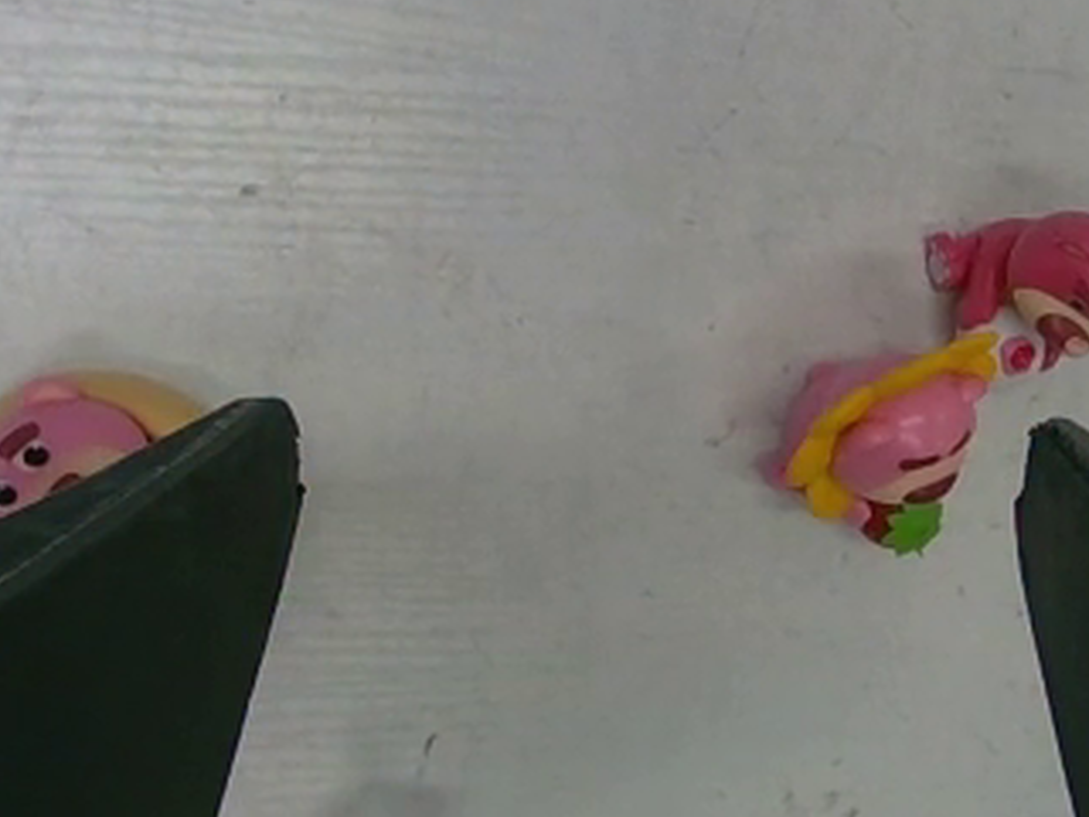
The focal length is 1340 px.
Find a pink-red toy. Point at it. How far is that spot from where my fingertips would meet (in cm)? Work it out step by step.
Where the fingertips would meet: at (652, 441), depth ≈ 14.9 cm
Pink-red toy: at (1056, 287), depth ≈ 31.5 cm
Forward = object depth - fingertip depth = 31.5 - 14.9 = 16.6 cm
Right of the fingertips ≈ 8.9 cm
Down from the fingertips ≈ -1.7 cm
Distance = √(forward² + right² + down²) = √(16.6² + 8.9² + (-1.7)²) = 18.9 cm
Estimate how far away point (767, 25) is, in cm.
33.7
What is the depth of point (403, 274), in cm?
30.8
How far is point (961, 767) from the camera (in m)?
0.36
